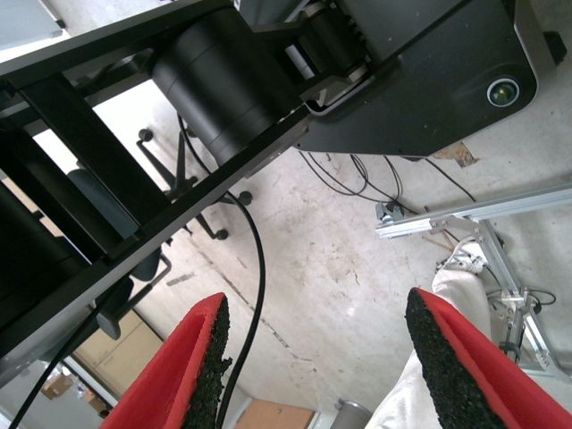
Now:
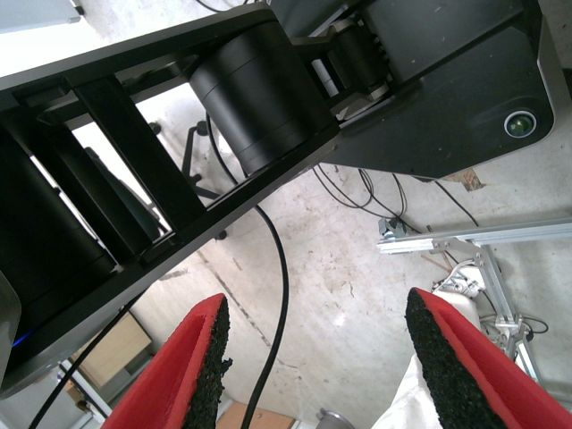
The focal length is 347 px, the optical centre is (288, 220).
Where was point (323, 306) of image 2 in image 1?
[330, 296]
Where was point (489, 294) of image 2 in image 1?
[492, 269]
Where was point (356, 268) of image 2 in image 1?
[358, 256]
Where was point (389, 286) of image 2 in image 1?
[393, 270]
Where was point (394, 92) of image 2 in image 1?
[373, 72]
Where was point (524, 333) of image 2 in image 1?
[531, 306]
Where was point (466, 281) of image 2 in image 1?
[470, 257]
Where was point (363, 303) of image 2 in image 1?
[369, 290]
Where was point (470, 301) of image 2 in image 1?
[476, 278]
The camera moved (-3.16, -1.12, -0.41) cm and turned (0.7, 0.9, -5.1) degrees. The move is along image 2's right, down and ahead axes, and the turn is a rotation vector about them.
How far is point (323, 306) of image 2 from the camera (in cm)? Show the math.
Match in image 1: (330, 296)
Lens distortion: small
With the camera's turn undone = (330, 296) rotated by (-0.7, -0.9, 5.1) degrees = (317, 304)
Parallax in x = 317 - 323 = -6 px, too small to triangulate
Depth by eye ~ 186.0 cm
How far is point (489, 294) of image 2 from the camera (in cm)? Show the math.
Match in image 1: (492, 269)
Lens distortion: small
With the camera's turn undone = (492, 269) rotated by (-0.7, -0.9, 5.1) degrees = (480, 290)
Parallax in x = 480 - 489 = -9 px, too small to triangulate
Depth by eye ~ 107.2 cm
